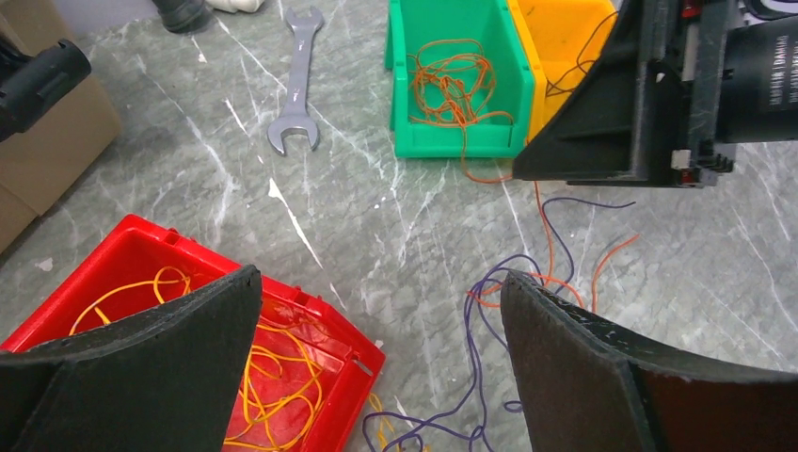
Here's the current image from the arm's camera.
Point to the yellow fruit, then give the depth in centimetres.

I can't spot any yellow fruit.

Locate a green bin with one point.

<452, 142>

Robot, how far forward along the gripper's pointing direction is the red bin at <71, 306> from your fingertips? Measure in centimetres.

Around 2.4 centimeters to go.

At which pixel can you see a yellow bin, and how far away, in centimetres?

<564, 39>, 47.0 centimeters

